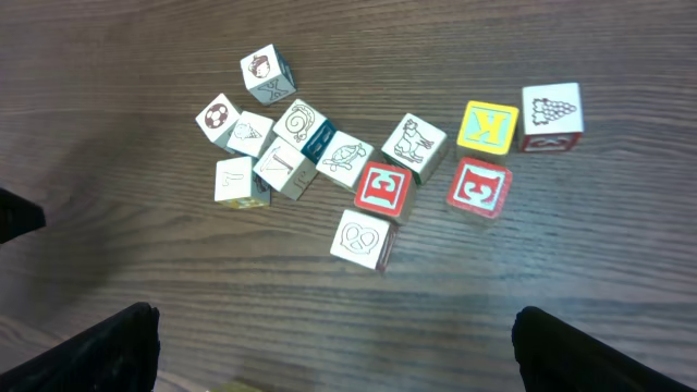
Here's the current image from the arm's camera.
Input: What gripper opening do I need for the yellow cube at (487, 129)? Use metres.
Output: 0.03 m
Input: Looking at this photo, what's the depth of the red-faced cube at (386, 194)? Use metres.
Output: 0.22 m
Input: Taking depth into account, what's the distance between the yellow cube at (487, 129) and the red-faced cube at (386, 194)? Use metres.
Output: 0.07 m
